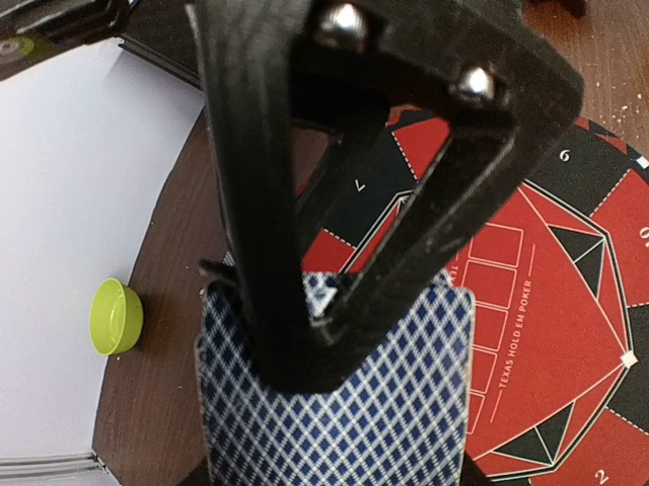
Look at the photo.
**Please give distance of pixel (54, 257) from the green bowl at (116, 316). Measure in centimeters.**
13.3 cm.

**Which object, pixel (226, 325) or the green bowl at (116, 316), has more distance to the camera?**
The green bowl at (116, 316).

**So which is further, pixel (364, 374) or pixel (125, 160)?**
Pixel (125, 160).

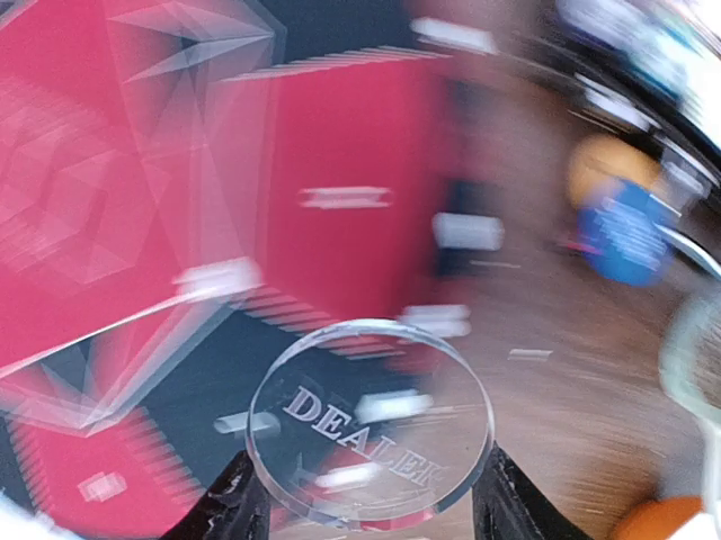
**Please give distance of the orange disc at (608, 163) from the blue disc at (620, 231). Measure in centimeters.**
3.3 cm.

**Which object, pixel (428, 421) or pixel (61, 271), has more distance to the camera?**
Pixel (61, 271).

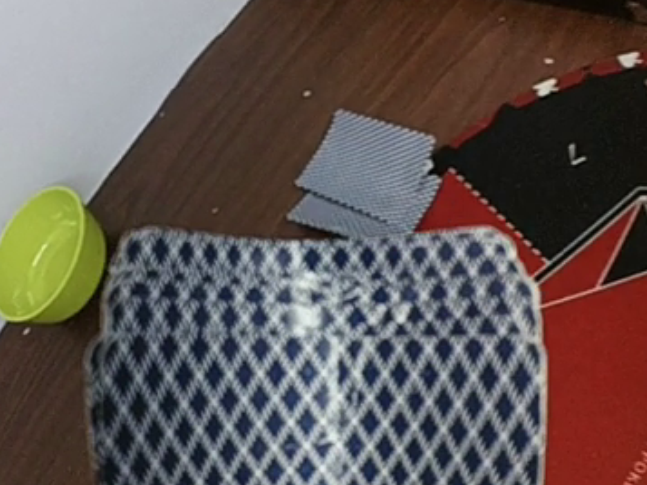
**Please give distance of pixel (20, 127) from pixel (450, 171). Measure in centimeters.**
33.6 cm.

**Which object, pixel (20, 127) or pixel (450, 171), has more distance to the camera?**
Pixel (20, 127).

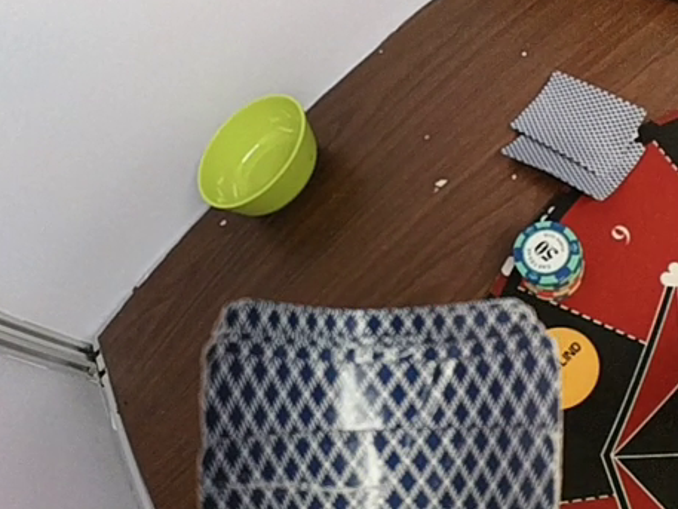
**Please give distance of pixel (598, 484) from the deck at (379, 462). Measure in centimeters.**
23.8 cm.

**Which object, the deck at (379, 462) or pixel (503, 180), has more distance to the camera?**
Pixel (503, 180).

